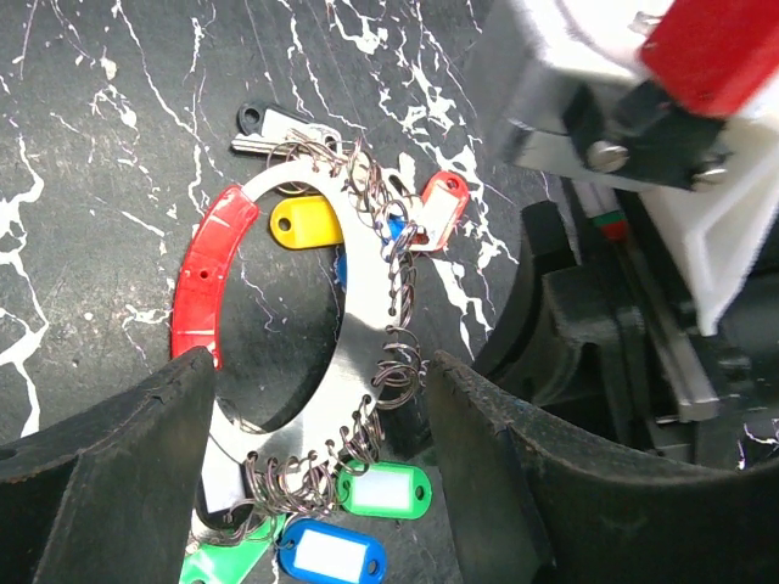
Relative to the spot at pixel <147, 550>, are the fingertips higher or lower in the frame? higher
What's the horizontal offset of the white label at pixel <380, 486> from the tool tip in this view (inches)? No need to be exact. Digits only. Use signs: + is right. 1
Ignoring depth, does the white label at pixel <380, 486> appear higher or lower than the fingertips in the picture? lower
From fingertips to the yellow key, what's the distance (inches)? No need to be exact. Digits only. 4
